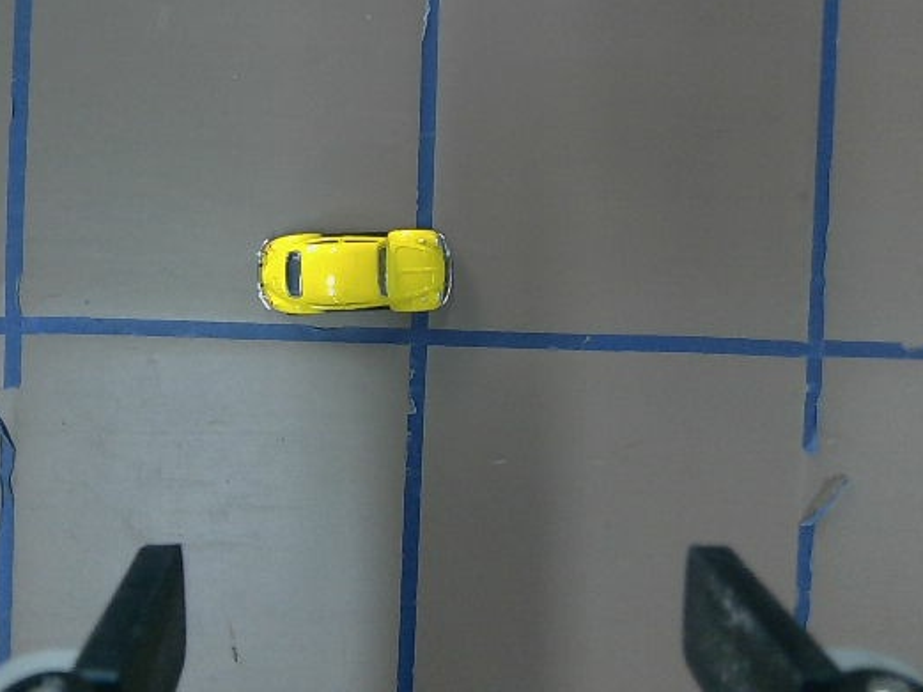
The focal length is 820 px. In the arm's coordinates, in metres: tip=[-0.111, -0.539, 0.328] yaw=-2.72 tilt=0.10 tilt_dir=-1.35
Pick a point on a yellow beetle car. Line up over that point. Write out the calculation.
Yellow beetle car: at (353, 273)
Where the gripper would land: (375, 361)
Error right in the picture: about -0.013 m
Error up in the picture: about 0.054 m
Picture right, in the arm's axes = (cos(yaw), sin(yaw)) = (cos(-2.72), sin(-2.72)) = (-0.912, -0.409)
Picture up, in the arm's axes = (-sin(yaw), cos(yaw)) = (0.409, -0.912)
Move = error right * picture right + error up * picture up = -0.013 * (-0.912, -0.409) + 0.054 * (0.409, -0.912) = (0.034, -0.044) m
Goal = tip + move = (-0.111, -0.539) + (0.034, -0.044) = (-0.077, -0.583) m
Length of the move = sqrt(0.034^2 + (-0.044)^2) = 0.056 m
Lined up already (within 0.02 m)? 0.056 >= 0.02, so no
